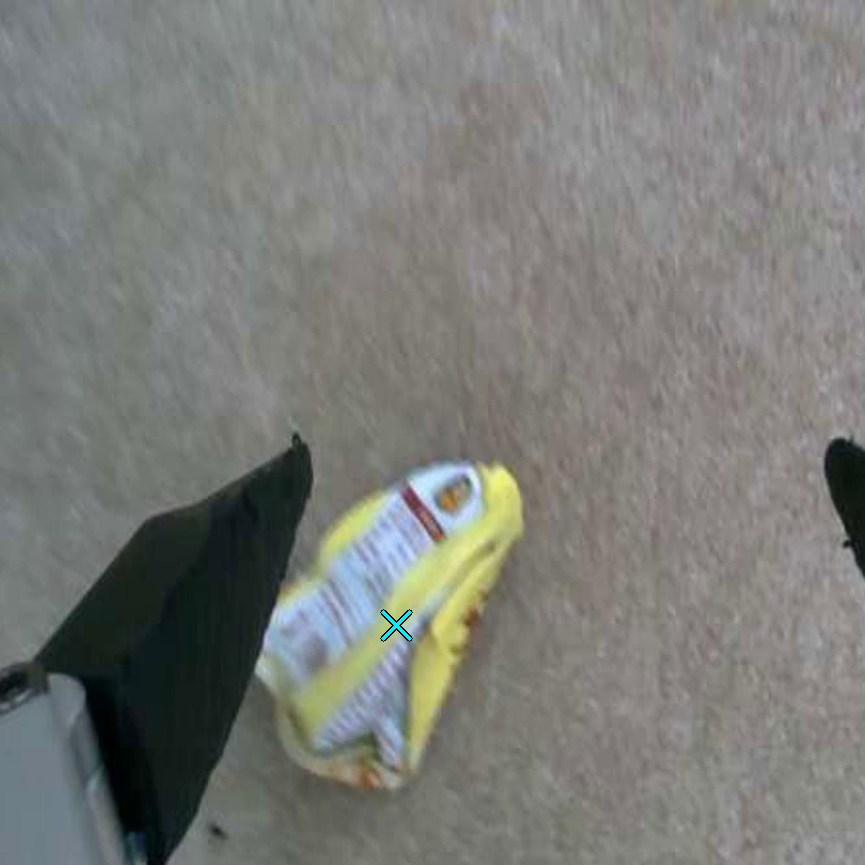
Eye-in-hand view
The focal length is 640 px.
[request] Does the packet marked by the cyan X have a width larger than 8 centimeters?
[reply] No
